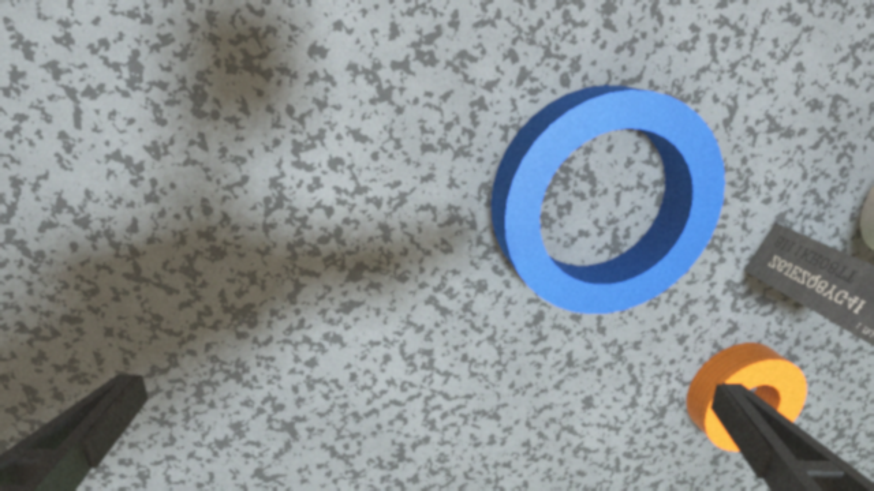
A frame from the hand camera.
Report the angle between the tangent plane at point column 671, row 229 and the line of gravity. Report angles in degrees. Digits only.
0
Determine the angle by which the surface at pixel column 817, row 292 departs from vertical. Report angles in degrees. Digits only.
0
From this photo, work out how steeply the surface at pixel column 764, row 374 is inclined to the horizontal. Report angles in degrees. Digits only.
0
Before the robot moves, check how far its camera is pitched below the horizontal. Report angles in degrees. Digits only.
66
